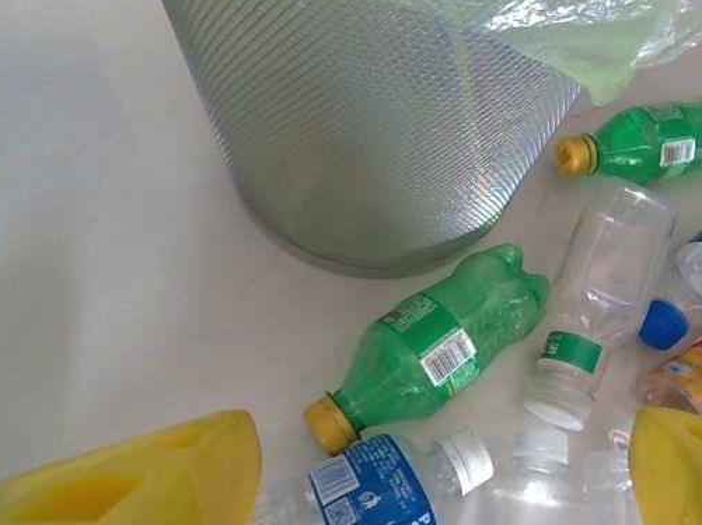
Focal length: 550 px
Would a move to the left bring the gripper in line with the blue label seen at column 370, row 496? yep
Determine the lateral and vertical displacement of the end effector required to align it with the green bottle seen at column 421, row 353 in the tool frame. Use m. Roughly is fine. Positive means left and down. [0.01, 0.11]
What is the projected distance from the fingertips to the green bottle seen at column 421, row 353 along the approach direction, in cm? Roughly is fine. 17
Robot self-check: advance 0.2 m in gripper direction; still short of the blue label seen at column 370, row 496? nope
